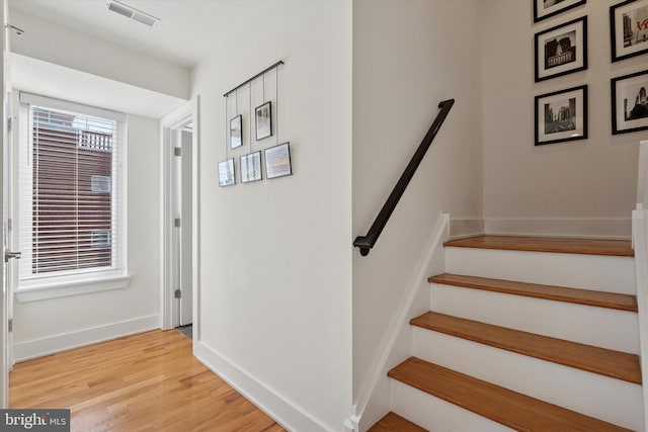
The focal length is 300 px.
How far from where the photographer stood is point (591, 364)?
1162 millimetres

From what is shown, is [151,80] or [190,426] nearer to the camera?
[190,426]

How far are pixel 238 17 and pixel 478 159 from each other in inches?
87.2

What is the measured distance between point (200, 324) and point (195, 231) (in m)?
0.81

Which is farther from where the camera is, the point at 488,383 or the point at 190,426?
the point at 190,426

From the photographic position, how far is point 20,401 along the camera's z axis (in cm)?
194

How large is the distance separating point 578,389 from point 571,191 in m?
1.71

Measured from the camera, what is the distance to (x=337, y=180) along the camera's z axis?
4.77 feet

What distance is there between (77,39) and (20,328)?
2.40m

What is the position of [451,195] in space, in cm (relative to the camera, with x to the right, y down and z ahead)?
(94, -15, 220)

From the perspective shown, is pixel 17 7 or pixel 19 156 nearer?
pixel 17 7

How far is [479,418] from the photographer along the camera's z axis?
4.01 ft

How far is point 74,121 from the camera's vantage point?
2850mm

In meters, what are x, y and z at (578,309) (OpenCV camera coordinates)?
(1.16, 0.42, 1.36)

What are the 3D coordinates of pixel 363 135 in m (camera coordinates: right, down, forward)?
(0.19, -0.39, 1.44)

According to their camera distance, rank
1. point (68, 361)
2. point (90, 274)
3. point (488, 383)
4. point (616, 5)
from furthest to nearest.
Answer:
point (90, 274), point (68, 361), point (616, 5), point (488, 383)

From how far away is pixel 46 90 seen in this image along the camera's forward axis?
8.38ft

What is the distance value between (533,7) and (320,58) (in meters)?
2.21

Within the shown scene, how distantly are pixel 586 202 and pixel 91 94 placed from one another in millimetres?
4186

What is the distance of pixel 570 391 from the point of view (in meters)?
1.20

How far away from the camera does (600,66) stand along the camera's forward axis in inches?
86.1

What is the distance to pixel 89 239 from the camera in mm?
2936

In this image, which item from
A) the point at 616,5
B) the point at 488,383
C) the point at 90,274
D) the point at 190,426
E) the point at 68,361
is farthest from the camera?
the point at 90,274
